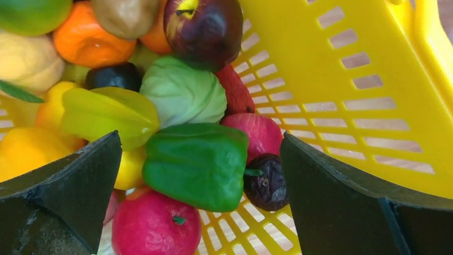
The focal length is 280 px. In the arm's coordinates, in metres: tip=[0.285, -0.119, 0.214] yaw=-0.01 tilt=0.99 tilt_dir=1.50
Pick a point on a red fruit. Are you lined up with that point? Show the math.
Red fruit: pixel (153, 227)
Going straight down, the gripper lands at: (190, 135)
Offset right in the picture ≈ -0.027 m
Offset up in the picture ≈ -0.072 m
Picture right, in the arm's axes = (cos(yaw), sin(yaw)) = (cos(-0.01), sin(-0.01)) = (1.000, -0.010)
Picture up, in the arm's axes = (-sin(yaw), cos(yaw)) = (0.010, 1.000)
Move = offset right × picture right + offset up × picture up = -0.027 × (1.000, -0.010) + (-0.072) × (0.010, 1.000) = (-0.028, -0.072) m
Target = tip + move = (0.285, -0.119) + (-0.028, -0.072) = (0.257, -0.191) m
Length of the move = √((-0.028)² + (-0.072)²) = 0.077 m
Lined up (within 0.02 m)? 0.077 ≥ 0.02, so no
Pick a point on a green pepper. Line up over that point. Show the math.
Green pepper: pixel (199, 166)
Going straight down, the gripper lands at: (190, 135)
Offset right in the picture ≈ 0.006 m
Offset up in the picture ≈ -0.024 m
Picture right, in the arm's axes = (cos(yaw), sin(yaw)) = (cos(-0.01), sin(-0.01)) = (1.000, -0.010)
Picture up, in the arm's axes = (-sin(yaw), cos(yaw)) = (0.010, 1.000)
Move = offset right × picture right + offset up × picture up = 0.006 × (1.000, -0.010) + (-0.024) × (0.010, 1.000) = (0.006, -0.024) m
Target = tip + move = (0.285, -0.119) + (0.006, -0.024) = (0.291, -0.143) m
Length of the move = √(0.006² + (-0.024)²) = 0.025 m
Lined up before the move (within 0.02 m)? 0.025 ≥ 0.02, so no
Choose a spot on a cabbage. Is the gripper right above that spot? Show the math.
Cabbage: pixel (183, 91)
Going straight down, the gripper lands at: (190, 135)
Offset right in the picture ≈ -0.005 m
Offset up in the picture ≈ 0.040 m
Picture right, in the arm's axes = (cos(yaw), sin(yaw)) = (cos(-0.01), sin(-0.01)) = (1.000, -0.010)
Picture up, in the arm's axes = (-sin(yaw), cos(yaw)) = (0.010, 1.000)
Move = offset right × picture right + offset up × picture up = -0.005 × (1.000, -0.010) + 0.040 × (0.010, 1.000) = (-0.005, 0.040) m
Target = tip + move = (0.285, -0.119) + (-0.005, 0.040) = (0.280, -0.079) m
Length of the move = √((-0.005)² + 0.040²) = 0.040 m
Lined up (within 0.02 m)? 0.040 ≥ 0.02, so no
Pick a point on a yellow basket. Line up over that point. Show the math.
Yellow basket: pixel (311, 13)
Going straight down, the gripper lands at: (190, 135)
Offset right in the picture ≈ 0.074 m
Offset up in the picture ≈ 0.082 m
Picture right, in the arm's axes = (cos(yaw), sin(yaw)) = (cos(-0.01), sin(-0.01)) = (1.000, -0.010)
Picture up, in the arm's axes = (-sin(yaw), cos(yaw)) = (0.010, 1.000)
Move = offset right × picture right + offset up × picture up = 0.074 × (1.000, -0.010) + 0.082 × (0.010, 1.000) = (0.075, 0.081) m
Target = tip + move = (0.285, -0.119) + (0.075, 0.081) = (0.360, -0.038) m
Length of the move = √(0.075² + 0.081²) = 0.110 m
Lined up before the move (within 0.02 m)? 0.110 ≥ 0.02, so no
